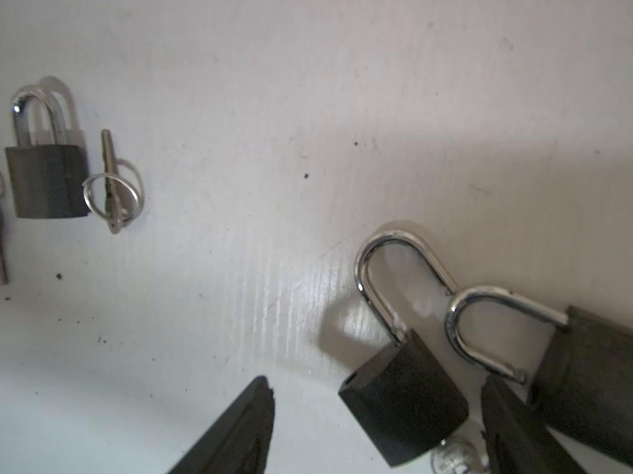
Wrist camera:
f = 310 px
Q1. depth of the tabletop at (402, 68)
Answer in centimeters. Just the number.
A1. 8.5

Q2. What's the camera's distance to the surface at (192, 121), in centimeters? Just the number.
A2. 12.2

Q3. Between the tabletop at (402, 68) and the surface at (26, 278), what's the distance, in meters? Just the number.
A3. 0.202

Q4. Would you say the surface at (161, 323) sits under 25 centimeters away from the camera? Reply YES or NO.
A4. YES

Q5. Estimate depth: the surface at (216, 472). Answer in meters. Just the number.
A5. 0.072

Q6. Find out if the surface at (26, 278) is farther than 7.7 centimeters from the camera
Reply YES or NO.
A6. YES

